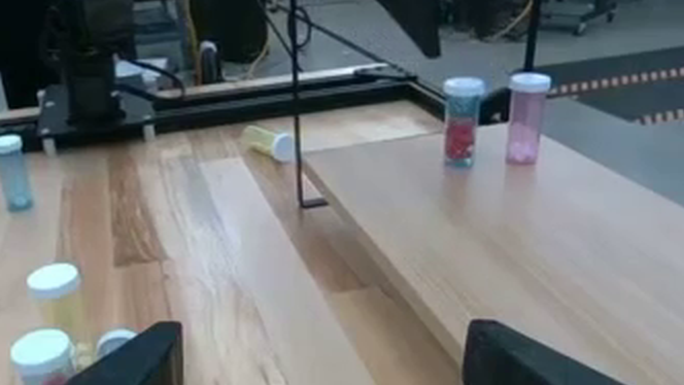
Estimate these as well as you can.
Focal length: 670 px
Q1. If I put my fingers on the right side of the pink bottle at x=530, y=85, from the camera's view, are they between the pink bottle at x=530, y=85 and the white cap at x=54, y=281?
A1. No.

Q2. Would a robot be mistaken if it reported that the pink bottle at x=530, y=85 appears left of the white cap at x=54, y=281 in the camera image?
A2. Yes.

